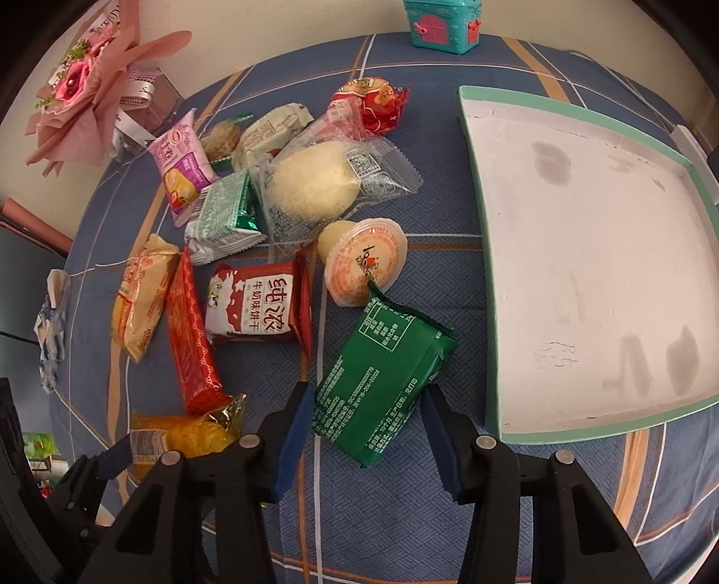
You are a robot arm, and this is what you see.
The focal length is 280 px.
depth to the red-and-white biscuit packet near (255, 306): 13.8 centimetres
Euclidean distance the surface at (366, 279) to the green packet near (386, 382): 5.3 centimetres
camera-to-blue plaid cloth near (404, 516) distance: 11.7 centimetres
nearer item, the jelly cup near (366, 265) vs the surface at (506, 117): The jelly cup near (366, 265)
the jelly cup near (366, 265) / the red-and-white biscuit packet near (255, 306) distance: 6.2 centimetres
the green packet near (386, 382) observed depth: 10.8 centimetres
